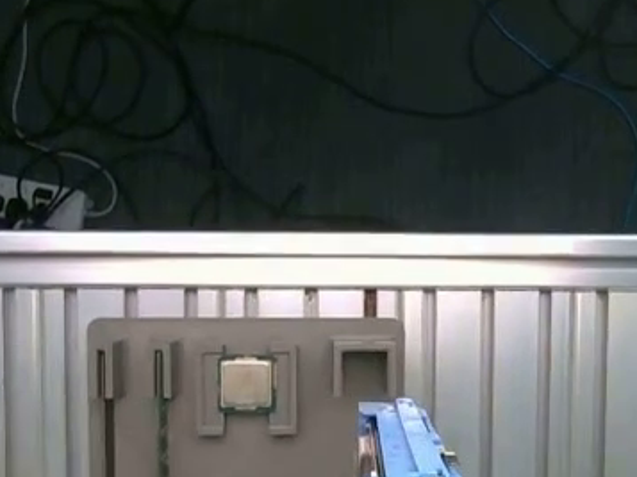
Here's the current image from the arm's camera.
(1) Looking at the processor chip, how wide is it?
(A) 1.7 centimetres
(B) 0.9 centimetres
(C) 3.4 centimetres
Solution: C
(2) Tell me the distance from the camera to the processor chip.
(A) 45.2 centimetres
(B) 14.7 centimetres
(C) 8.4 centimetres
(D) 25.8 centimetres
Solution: A
